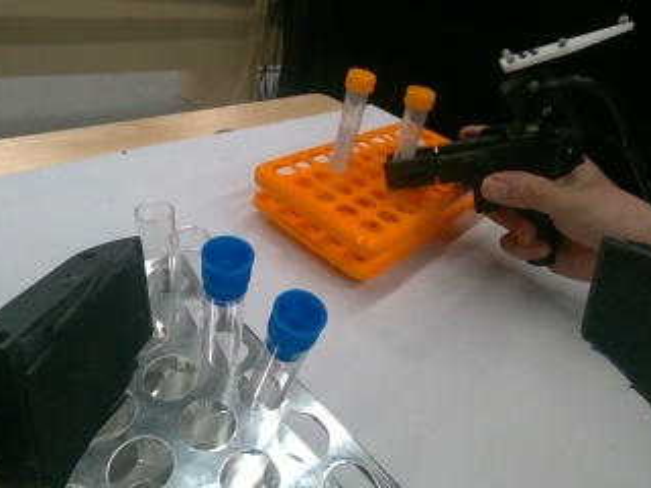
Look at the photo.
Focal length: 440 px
the spot at [570, 287] distance from lens	39.4 cm
more distant: the spot at [19, 316] or the spot at [123, 90]	the spot at [123, 90]
the spot at [611, 367] distance from lens	32.3 cm
